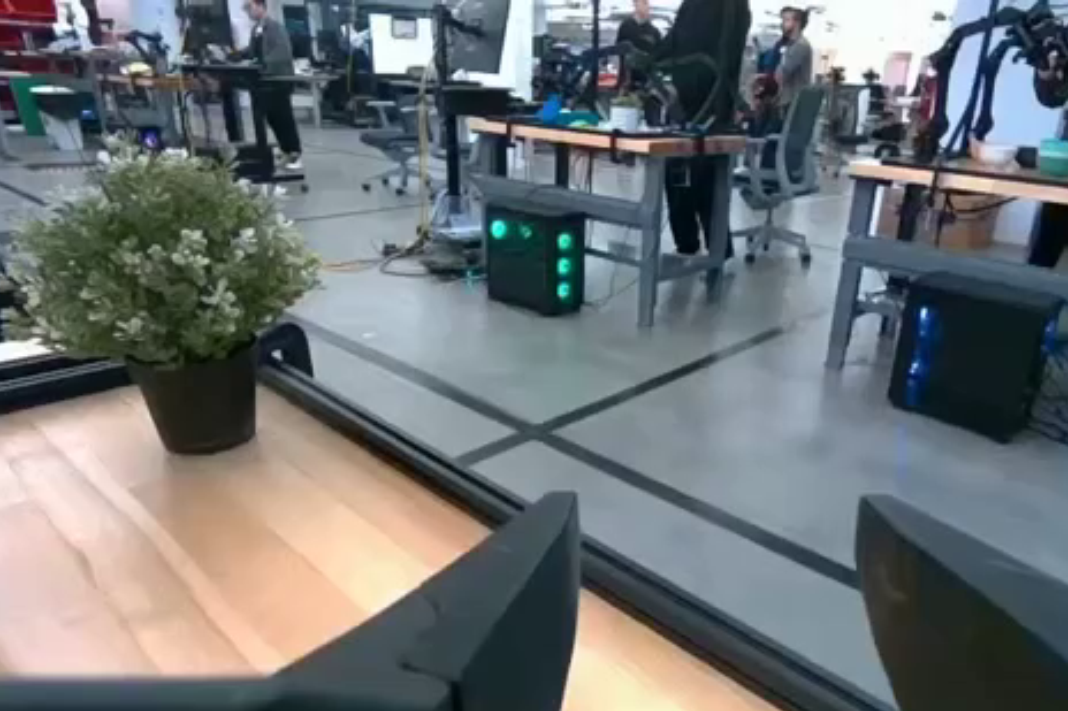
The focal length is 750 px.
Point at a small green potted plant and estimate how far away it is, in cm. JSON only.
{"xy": [162, 265], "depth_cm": 47.4}
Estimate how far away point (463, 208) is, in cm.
462.0
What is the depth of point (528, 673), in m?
0.082
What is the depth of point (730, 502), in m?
2.146
